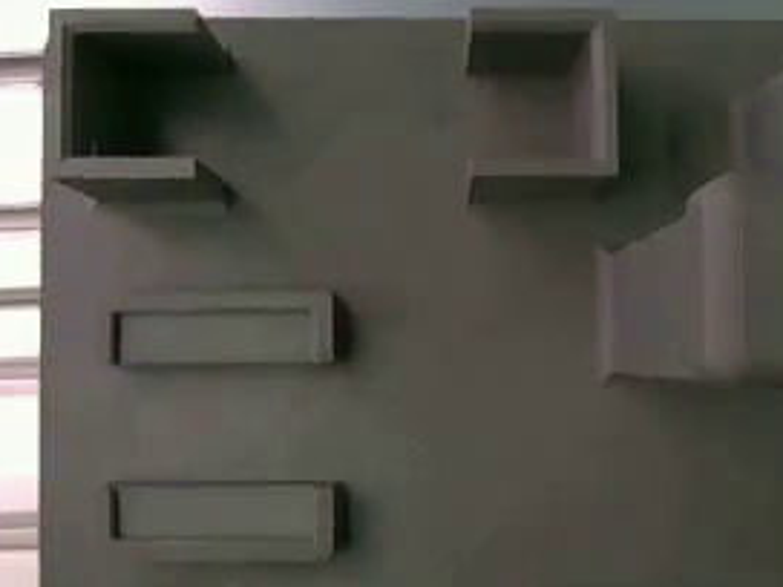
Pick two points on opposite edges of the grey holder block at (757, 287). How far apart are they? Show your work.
Actual span ≈ 2.8 cm
Endpoints: (757, 174), (757, 381)
Span in the image = 381 - 174 = 207 px
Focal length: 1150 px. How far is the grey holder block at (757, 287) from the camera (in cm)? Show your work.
Distance = focal length · actual span / span in the image = 1150 · 2.8 / 207 = 15.6 cm
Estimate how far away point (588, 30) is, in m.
0.25
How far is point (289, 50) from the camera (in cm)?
28.9
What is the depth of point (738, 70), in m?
0.29
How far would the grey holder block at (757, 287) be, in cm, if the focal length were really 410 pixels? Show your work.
Distance = focal length · actual span / span in the image = 410 · 2.8 / 207 = 5.5 cm
